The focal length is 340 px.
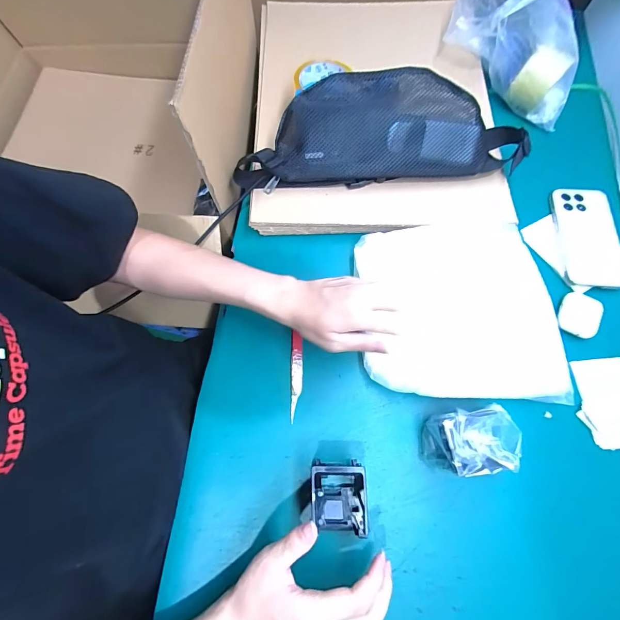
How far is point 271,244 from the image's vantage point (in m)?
0.516

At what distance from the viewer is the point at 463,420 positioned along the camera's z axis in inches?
14.58

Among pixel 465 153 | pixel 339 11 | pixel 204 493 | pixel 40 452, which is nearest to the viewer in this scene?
pixel 40 452

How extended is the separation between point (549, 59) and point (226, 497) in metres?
0.755

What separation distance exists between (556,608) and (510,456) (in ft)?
0.572

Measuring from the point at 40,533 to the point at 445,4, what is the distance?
898 millimetres

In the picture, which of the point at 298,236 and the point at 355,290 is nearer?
the point at 355,290

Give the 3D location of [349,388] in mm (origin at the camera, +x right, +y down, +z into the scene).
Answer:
(49, 99, 443)

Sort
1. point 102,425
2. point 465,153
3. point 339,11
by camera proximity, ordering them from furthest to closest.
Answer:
point 339,11, point 465,153, point 102,425

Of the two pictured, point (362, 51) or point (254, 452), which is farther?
point (362, 51)

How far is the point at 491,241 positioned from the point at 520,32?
11.70 inches

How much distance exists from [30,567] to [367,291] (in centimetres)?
34.5

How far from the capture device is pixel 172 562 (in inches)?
15.25

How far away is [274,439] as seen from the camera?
0.428 metres

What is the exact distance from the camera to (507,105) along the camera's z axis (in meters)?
0.568

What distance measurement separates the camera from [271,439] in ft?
1.406

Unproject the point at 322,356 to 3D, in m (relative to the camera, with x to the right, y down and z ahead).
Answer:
(0.016, 0.060, 0.451)

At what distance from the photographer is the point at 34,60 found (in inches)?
26.24

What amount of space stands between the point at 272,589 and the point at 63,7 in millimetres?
929

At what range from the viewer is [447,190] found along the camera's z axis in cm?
49.0

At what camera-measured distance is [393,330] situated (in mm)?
375

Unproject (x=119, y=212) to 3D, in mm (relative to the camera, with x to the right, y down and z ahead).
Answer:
(-195, -101, 333)

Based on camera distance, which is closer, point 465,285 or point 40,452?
point 40,452
